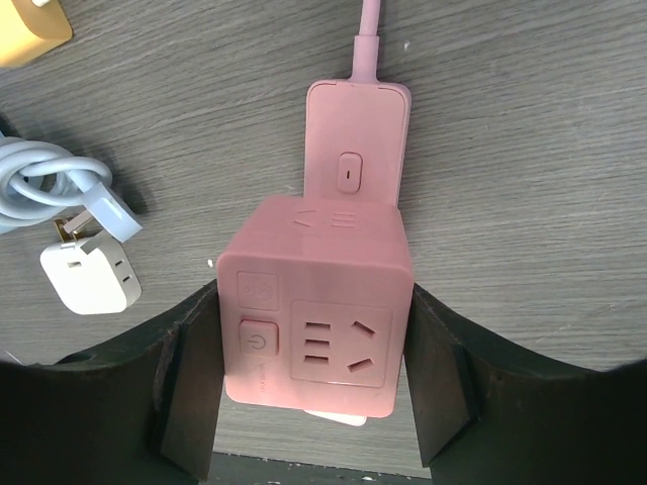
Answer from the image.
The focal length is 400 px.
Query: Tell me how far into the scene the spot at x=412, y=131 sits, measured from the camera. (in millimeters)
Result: 189 mm.
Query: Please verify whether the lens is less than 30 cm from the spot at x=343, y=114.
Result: Yes.
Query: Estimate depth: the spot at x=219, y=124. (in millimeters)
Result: 215 mm.
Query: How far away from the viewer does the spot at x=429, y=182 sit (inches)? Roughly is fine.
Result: 8 in.
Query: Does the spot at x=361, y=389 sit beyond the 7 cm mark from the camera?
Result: Yes.
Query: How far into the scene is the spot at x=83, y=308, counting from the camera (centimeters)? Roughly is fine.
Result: 29 cm.
